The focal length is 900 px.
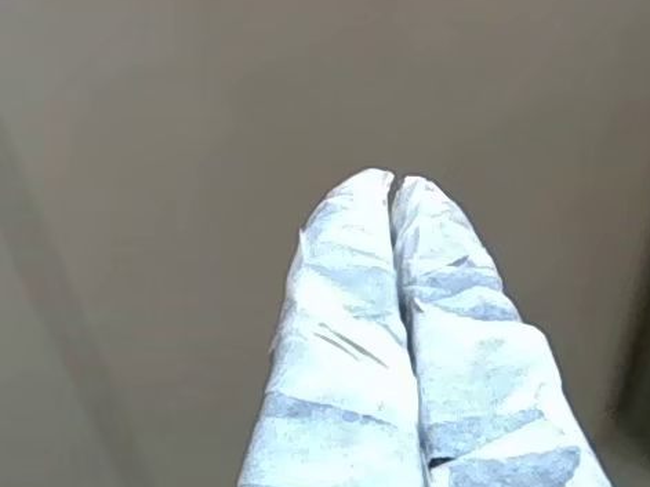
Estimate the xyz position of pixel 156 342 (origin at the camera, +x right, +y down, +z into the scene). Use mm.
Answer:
(-129, 76, 675)

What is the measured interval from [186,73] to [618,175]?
1.256 feet

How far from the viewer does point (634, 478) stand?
1.02 metres

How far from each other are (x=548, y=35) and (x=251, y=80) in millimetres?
208

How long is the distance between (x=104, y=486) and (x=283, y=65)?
0.42m

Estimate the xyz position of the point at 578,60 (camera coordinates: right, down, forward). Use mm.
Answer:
(177, -129, 634)

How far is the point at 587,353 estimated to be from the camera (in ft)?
3.00

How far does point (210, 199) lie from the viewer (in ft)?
1.97

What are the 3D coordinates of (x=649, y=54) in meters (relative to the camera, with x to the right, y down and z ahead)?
(0.234, -0.137, 0.655)

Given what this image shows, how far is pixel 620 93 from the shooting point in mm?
671

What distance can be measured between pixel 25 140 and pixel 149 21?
0.10 meters

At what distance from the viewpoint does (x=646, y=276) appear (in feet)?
2.79

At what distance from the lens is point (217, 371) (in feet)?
2.37

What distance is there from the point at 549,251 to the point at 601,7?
9.14 inches

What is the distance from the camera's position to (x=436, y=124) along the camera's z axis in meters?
0.63

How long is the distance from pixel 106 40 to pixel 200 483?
1.533ft

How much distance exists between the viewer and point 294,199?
2.052 ft

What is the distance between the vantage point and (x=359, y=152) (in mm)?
618
